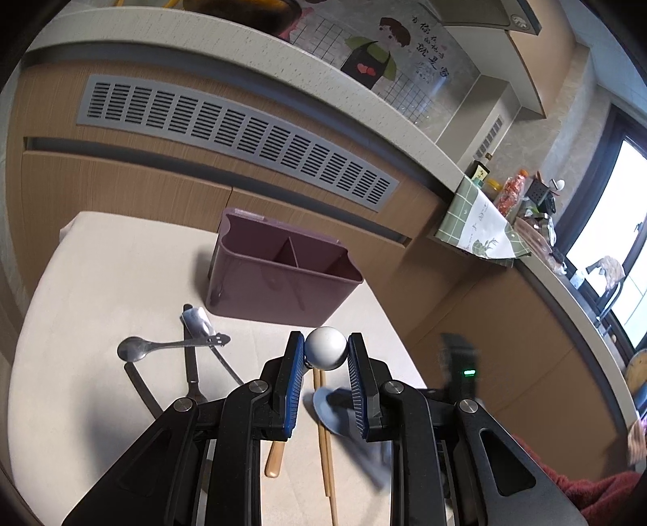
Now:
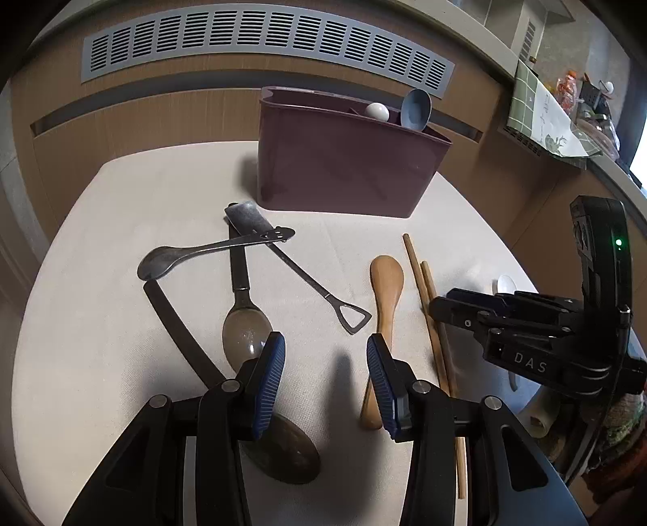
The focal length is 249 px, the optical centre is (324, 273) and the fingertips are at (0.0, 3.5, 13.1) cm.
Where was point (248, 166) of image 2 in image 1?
[202, 262]
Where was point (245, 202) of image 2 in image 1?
[196, 306]
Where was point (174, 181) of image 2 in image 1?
[142, 265]
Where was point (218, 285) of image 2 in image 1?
[177, 375]
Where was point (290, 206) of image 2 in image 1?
[230, 312]
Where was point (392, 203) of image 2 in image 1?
[310, 314]
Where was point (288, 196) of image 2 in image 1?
[231, 303]
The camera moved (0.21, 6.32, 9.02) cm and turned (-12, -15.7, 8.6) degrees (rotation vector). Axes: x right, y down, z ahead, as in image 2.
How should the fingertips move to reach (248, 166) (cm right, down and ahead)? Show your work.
Match in image 1: (202, 262)
Lens distortion: too large to triangulate
Depth by eye ≈ 27.7 cm
Right of the camera ≈ -9.4 cm
Down from the camera ≈ -13.1 cm
Offset = (right, down, depth) - fingertips = (-9.4, -13.1, 27.7) - (0.0, 3.5, 13.1) = (-9.4, -16.6, 14.6) cm
Between the fingers? no
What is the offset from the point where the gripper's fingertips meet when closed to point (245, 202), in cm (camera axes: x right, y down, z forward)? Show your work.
Match in image 1: (196, 306)
Lens distortion: too large to triangulate
Depth by eye ≈ 21.8 cm
Right of the camera ≈ -7.4 cm
Down from the camera ≈ -6.6 cm
Offset = (right, down, depth) - fingertips = (-7.4, -6.6, 21.8) - (0.0, 3.5, 13.1) = (-7.4, -10.1, 8.7) cm
Between the fingers? no
